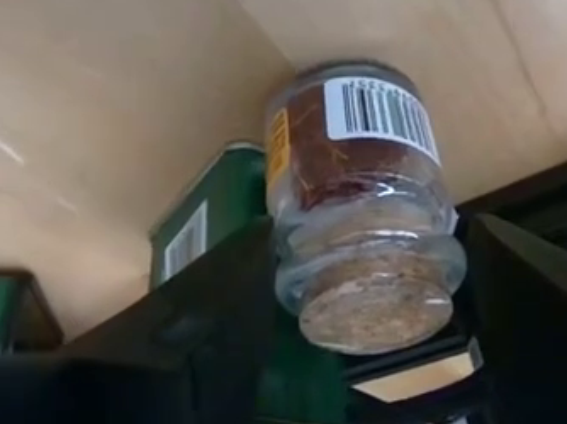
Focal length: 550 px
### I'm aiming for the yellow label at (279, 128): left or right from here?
Left.

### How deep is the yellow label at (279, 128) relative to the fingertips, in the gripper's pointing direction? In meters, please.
0.021m.

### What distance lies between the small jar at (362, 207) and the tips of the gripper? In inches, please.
0.4in.

